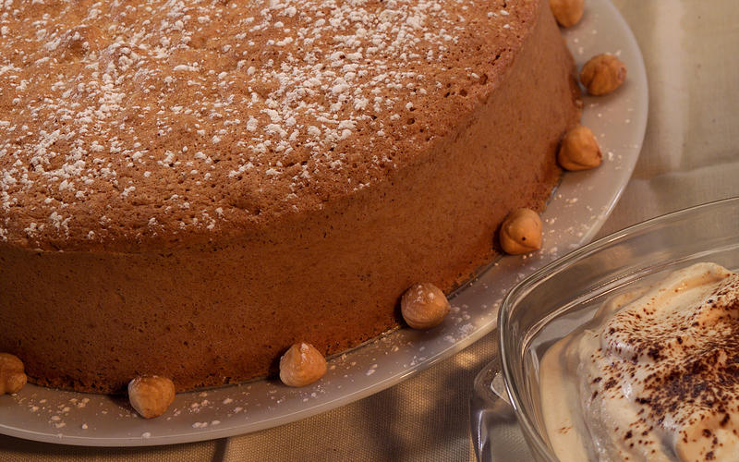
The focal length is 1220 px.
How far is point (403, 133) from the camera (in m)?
0.332
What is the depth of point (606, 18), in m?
0.419
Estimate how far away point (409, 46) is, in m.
0.347
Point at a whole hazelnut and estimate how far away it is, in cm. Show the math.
Location: (424, 306)
Edges: (400, 310), (448, 302)
Apparent size = sqrt((448 - 400)^2 + (310 - 302)^2) = 49 px
Physical size: about 1.4 cm
Distance from the camera = focal length * physical size / apparent size = 1220 * 1.4 / 49 = 34.9 cm
